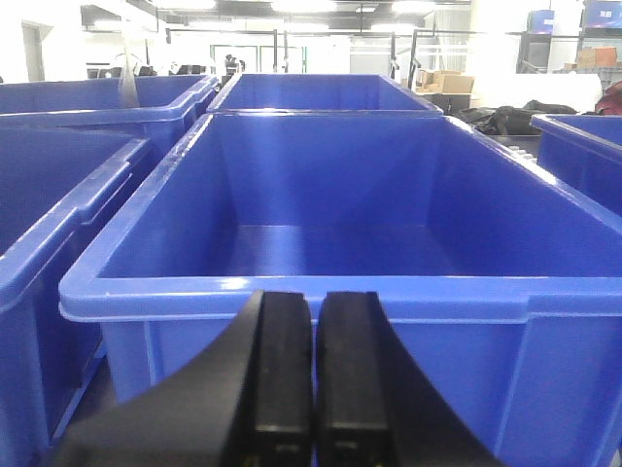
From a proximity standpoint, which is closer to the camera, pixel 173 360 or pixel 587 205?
pixel 173 360

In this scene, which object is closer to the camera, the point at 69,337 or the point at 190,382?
the point at 190,382

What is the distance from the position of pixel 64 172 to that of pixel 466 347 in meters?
0.485

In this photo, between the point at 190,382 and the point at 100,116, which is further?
the point at 100,116

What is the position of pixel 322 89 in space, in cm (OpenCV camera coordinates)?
(5.6, -28.1, 110.8)

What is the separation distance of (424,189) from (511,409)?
1.459ft

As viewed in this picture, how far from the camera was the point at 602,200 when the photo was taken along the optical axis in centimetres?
54.2

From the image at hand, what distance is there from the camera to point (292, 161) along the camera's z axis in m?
0.684

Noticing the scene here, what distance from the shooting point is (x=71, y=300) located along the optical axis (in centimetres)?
24.0

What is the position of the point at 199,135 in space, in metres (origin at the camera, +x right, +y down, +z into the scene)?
(-0.113, -0.088, 0.554)

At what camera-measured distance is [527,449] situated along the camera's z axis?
0.304 meters

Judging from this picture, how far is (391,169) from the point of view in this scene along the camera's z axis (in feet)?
2.274

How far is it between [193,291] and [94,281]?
5.2cm

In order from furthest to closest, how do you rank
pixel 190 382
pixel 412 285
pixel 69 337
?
1. pixel 69 337
2. pixel 412 285
3. pixel 190 382

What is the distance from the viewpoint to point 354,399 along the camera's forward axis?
77 mm

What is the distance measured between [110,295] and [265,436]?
0.188m

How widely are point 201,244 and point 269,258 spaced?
0.120 meters

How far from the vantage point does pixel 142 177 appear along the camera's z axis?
1.661 feet

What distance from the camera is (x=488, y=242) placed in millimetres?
512

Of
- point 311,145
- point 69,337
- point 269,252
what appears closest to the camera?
point 69,337

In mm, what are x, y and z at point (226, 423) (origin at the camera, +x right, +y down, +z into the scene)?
(-9, 28, 64)

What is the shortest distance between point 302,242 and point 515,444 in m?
0.398

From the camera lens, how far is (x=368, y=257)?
24.76 inches
